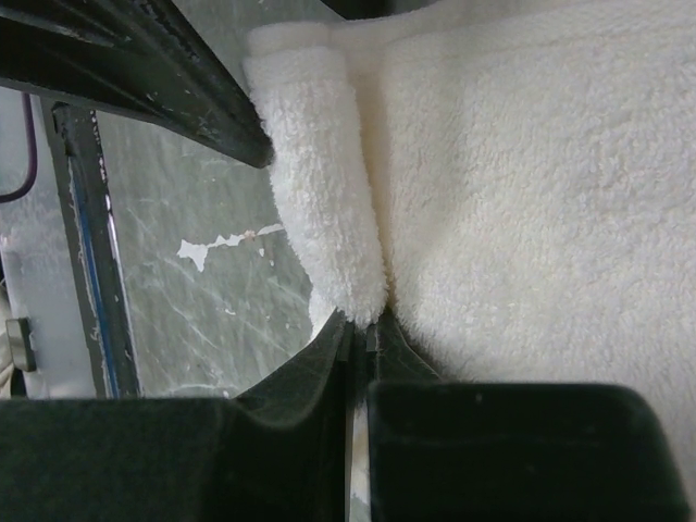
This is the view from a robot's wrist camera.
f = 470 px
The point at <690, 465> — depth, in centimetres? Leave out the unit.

9.0

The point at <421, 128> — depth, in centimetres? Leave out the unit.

12.8

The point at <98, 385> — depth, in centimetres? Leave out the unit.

44.4

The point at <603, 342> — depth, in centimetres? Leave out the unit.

9.9

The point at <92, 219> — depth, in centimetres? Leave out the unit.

39.7

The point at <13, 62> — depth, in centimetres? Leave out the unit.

11.7

